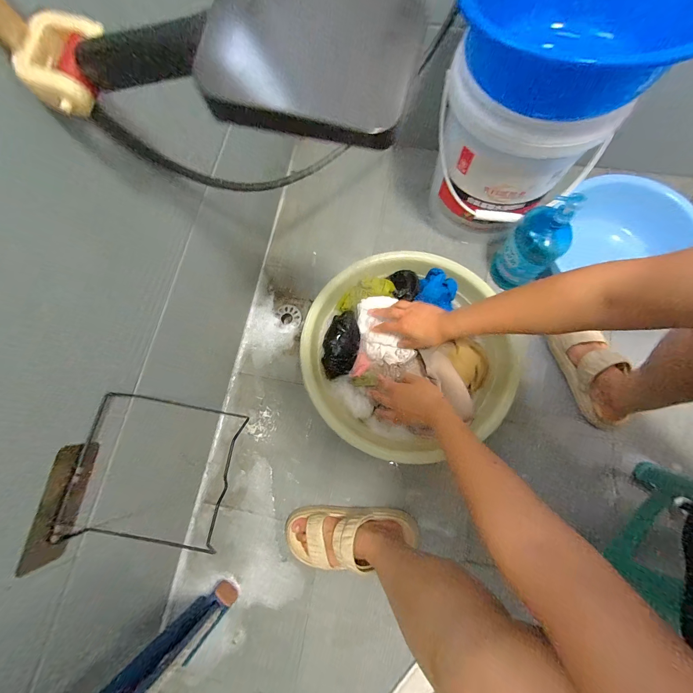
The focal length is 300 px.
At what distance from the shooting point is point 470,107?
0.494m

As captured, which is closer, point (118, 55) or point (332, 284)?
point (118, 55)

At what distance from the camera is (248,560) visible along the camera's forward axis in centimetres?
62.3

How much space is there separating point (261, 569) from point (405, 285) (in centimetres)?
65.7

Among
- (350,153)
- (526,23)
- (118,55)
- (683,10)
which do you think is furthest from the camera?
(350,153)

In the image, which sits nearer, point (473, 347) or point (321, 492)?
point (473, 347)

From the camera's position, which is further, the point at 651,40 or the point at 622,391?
the point at 622,391

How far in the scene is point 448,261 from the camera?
23.93 inches

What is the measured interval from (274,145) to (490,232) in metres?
0.548

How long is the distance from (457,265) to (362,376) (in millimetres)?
289

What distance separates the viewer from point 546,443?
697mm

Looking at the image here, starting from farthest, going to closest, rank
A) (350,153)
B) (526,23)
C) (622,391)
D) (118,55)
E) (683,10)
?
1. (350,153)
2. (622,391)
3. (526,23)
4. (683,10)
5. (118,55)

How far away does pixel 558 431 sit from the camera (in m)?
0.696

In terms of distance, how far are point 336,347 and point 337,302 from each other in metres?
0.091

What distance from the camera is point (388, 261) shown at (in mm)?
627

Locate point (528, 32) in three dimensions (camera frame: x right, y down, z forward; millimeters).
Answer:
(309, -531, 514)

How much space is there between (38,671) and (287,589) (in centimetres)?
36.6

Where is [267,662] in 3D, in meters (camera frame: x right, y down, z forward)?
(-0.150, 0.599, 0.574)

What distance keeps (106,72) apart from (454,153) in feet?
1.803

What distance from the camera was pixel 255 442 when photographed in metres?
0.684

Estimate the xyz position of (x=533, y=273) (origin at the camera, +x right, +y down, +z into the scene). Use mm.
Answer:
(410, -160, 664)

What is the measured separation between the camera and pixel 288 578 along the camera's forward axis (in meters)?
0.614

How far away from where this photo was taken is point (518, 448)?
2.319 feet
